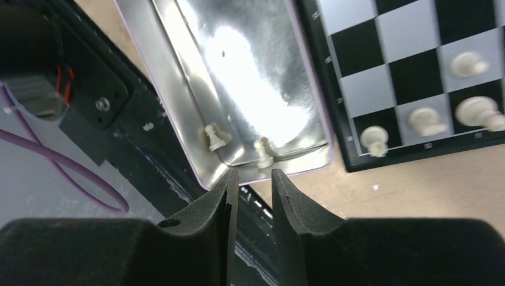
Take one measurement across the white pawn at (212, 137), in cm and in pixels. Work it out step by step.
Real size ≈ 2.5 cm
Endpoints: (207, 125), (218, 148)
Size in the image = √((218 − 207)² + (148 − 125)²) = 25 px
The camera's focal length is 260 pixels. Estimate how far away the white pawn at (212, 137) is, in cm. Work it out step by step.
Distance from the camera = focal length × real size / size in the image = 260 × 2.5 / 25 = 26.0 cm
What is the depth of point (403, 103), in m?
0.184
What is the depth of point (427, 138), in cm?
18.9
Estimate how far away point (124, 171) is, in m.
0.298
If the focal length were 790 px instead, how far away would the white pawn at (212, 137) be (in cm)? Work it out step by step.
Distance from the camera = focal length × real size / size in the image = 790 × 2.5 / 25 = 79.0 cm
